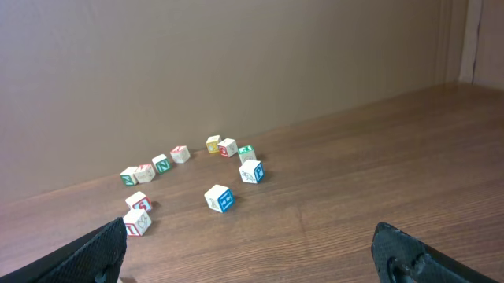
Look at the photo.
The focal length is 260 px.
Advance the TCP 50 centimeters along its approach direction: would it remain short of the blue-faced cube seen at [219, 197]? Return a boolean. false
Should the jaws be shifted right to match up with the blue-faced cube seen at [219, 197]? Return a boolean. false
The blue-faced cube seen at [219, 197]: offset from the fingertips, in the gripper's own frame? 4.8 centimeters left, 17.1 centimeters down and 24.8 centimeters forward
